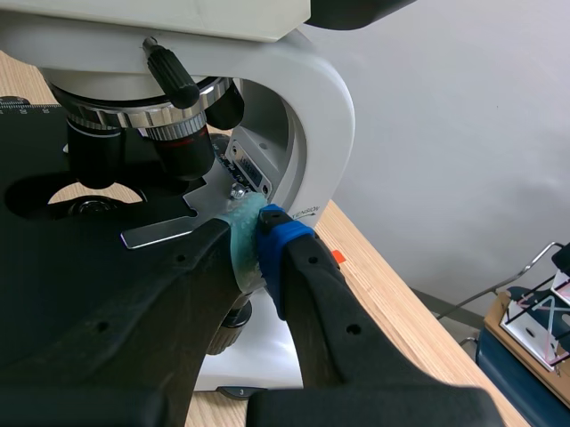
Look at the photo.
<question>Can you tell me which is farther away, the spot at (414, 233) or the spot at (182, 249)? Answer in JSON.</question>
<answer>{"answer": "spot at (414, 233)"}</answer>
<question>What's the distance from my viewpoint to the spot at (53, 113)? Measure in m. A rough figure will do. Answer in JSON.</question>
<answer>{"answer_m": 0.18}</answer>
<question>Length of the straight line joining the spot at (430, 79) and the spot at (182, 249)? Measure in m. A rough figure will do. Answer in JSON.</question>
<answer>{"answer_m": 0.99}</answer>
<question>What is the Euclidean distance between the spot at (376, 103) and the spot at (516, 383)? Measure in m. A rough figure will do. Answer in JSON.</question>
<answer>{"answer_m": 0.81}</answer>
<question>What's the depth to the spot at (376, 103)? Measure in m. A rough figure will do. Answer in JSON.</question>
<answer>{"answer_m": 0.98}</answer>
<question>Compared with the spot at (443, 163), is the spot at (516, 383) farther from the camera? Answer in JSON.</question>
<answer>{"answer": false}</answer>
